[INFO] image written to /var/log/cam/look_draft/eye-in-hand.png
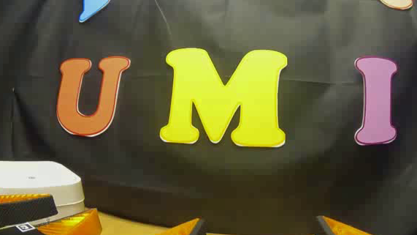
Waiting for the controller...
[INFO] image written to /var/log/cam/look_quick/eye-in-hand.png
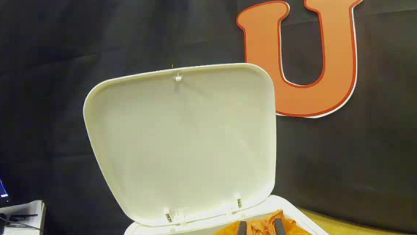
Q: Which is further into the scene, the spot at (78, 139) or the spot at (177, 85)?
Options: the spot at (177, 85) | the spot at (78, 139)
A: the spot at (78, 139)
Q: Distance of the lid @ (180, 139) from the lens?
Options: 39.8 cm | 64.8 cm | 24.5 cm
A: 24.5 cm
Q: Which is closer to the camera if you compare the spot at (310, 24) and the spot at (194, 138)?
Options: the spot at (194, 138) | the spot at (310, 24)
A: the spot at (194, 138)
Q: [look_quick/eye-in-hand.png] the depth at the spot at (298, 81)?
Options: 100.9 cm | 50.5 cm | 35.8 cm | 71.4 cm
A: 50.5 cm
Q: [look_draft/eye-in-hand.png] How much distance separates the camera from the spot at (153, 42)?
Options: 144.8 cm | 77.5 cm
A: 77.5 cm
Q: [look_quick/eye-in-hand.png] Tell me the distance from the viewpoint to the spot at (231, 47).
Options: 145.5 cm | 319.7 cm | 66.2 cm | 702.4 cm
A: 66.2 cm
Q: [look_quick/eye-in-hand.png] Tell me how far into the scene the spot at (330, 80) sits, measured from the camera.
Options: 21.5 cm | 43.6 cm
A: 43.6 cm
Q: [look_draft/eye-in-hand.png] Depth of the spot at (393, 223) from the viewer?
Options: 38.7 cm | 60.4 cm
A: 60.4 cm
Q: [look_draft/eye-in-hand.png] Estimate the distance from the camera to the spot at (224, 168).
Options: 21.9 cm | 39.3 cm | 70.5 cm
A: 70.5 cm
